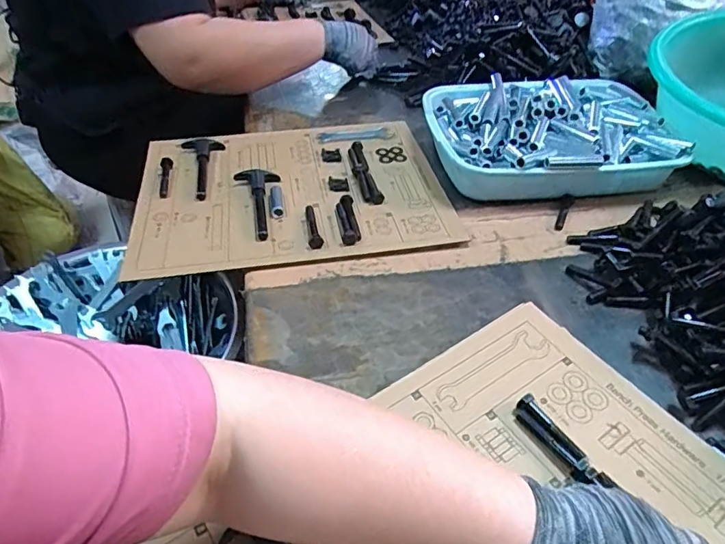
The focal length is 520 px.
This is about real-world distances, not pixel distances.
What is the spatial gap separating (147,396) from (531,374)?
1.078ft

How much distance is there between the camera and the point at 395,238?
0.599 m

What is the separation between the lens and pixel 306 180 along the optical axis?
68.5 centimetres

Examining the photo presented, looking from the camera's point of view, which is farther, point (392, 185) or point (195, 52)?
point (195, 52)

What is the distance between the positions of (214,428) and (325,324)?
276 mm

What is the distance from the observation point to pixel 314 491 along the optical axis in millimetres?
249

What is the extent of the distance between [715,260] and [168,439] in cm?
49.2

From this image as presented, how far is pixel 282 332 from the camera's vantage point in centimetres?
49.9

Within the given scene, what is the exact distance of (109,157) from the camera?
101.3 centimetres

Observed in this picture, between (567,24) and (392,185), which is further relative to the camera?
(567,24)

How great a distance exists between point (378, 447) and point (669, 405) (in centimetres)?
32.2

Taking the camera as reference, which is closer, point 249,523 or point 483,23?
point 249,523

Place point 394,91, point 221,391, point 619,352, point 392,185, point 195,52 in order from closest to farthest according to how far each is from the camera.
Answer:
point 221,391 → point 619,352 → point 392,185 → point 195,52 → point 394,91

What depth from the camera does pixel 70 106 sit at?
967 mm

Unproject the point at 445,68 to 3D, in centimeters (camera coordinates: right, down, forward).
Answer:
(14.4, -35.3, 90.1)

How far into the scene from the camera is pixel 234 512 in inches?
10.06

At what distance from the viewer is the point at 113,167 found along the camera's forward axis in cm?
104.5

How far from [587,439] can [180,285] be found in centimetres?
54.3

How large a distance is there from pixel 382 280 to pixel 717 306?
310mm

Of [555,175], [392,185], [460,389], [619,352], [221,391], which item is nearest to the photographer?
[221,391]

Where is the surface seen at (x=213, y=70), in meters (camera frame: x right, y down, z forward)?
(-0.235, -0.318, 0.824)

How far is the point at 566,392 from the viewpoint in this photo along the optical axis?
434 millimetres

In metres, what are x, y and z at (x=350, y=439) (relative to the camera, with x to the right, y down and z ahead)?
(-0.006, 0.082, 0.254)
